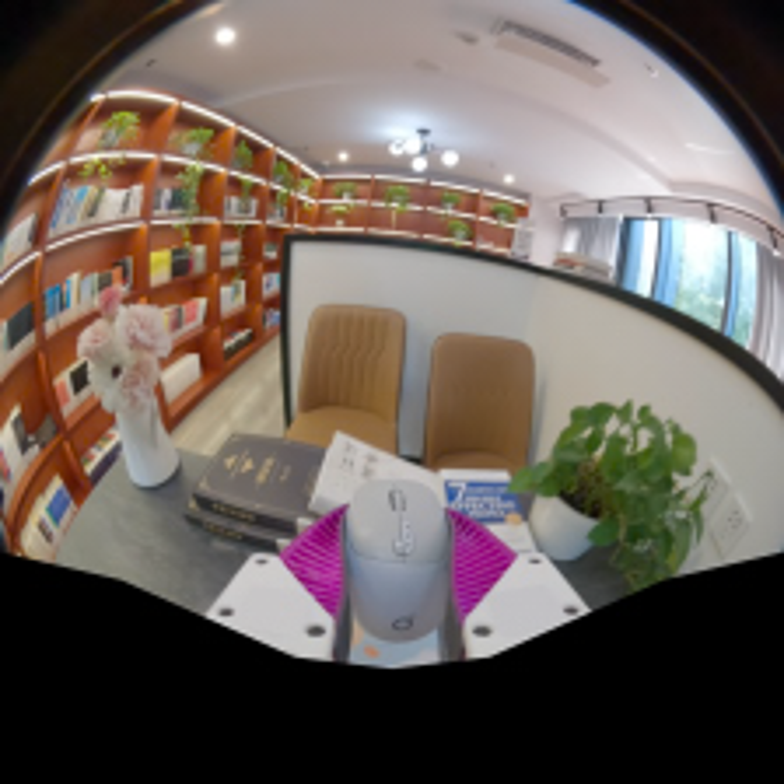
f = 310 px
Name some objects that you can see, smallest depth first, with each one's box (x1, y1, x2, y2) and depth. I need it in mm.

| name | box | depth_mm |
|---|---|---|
| pink flower | [116, 304, 172, 357] | 289 |
| pink flower | [119, 354, 158, 413] | 321 |
| white vase | [528, 497, 598, 560] | 368 |
| black hardcover book | [186, 500, 294, 553] | 372 |
| white vase | [116, 399, 178, 486] | 407 |
| black hardcover book | [192, 434, 326, 536] | 427 |
| brown leather chair | [424, 332, 536, 476] | 1029 |
| brown leather chair | [287, 304, 406, 455] | 1245 |
| green potted plant | [231, 140, 252, 172] | 1744 |
| ceiling light fixture | [388, 130, 458, 172] | 1853 |
| gray curtain | [560, 217, 623, 270] | 3085 |
| green potted plant | [490, 203, 518, 224] | 3785 |
| green potted plant | [441, 192, 462, 214] | 3818 |
| green potted plant | [385, 186, 410, 228] | 3833 |
| green potted plant | [448, 220, 472, 242] | 3989 |

